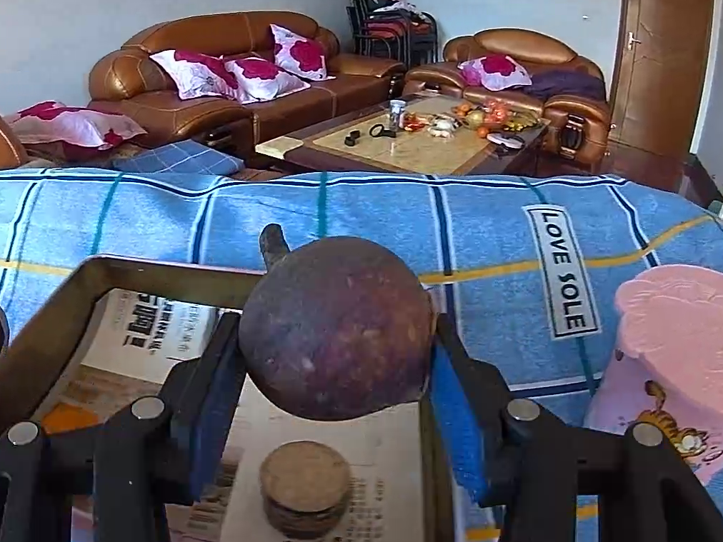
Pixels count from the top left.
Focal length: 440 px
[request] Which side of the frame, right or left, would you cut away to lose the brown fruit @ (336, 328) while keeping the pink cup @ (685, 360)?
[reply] Left.
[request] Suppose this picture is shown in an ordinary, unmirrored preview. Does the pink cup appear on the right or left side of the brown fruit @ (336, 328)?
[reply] Right.
